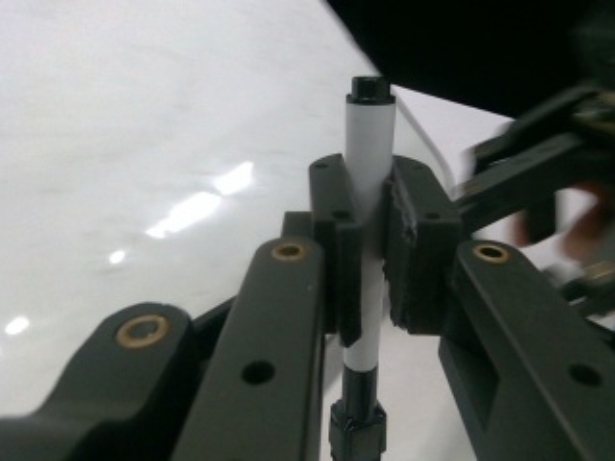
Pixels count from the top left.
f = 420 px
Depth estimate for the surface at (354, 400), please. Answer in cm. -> 11.9 centimetres, roughly.
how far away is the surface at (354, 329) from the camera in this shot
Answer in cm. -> Approximately 8.7 centimetres.
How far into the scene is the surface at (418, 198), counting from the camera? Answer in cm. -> Maybe 8.8 centimetres.
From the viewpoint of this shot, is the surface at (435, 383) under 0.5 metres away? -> yes
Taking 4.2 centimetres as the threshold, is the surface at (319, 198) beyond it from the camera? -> yes
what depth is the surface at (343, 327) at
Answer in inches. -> That's 3.5 inches.
